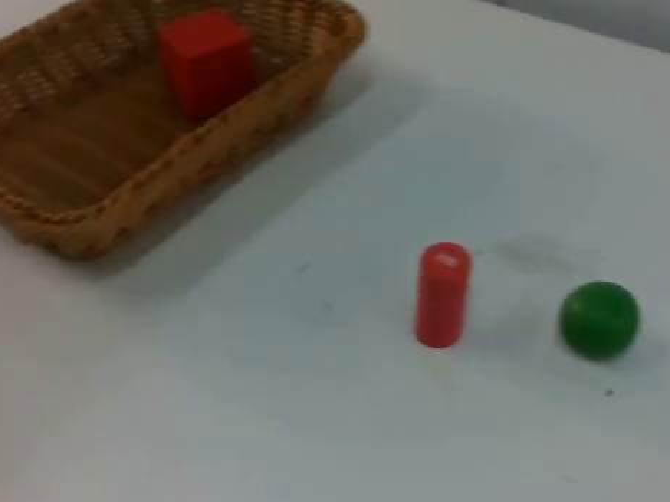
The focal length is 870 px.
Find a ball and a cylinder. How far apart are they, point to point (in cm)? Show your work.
Ball: at (598, 321), depth ≈ 48.0 cm
Cylinder: at (442, 295), depth ≈ 47.5 cm
Offset across the image ≈ 8.7 cm
Depth offset = 48.0 − 47.5 = 0.5 cm
Total distance = √(offset across the image² + depth offset²) = √(8.7² + 0.5²) = 8.7 cm
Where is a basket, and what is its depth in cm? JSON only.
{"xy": [72, 236], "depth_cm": 49.8}
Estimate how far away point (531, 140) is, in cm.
63.8
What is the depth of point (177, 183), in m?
0.551
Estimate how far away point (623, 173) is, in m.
0.613
